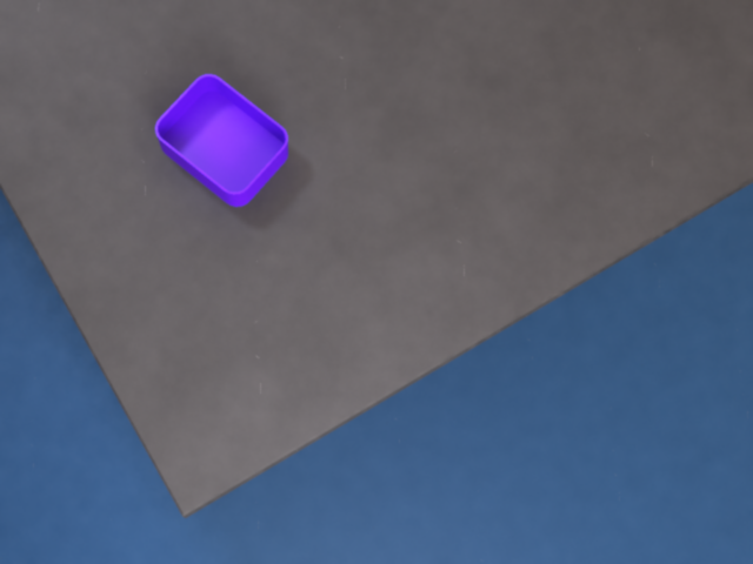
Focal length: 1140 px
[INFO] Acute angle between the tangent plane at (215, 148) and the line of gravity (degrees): 90°
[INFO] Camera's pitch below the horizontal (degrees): 75°
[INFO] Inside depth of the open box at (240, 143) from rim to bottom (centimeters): 3.2 cm
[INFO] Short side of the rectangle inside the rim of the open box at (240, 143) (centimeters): 7.5 cm
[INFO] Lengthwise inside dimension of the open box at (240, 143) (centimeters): 9.9 cm
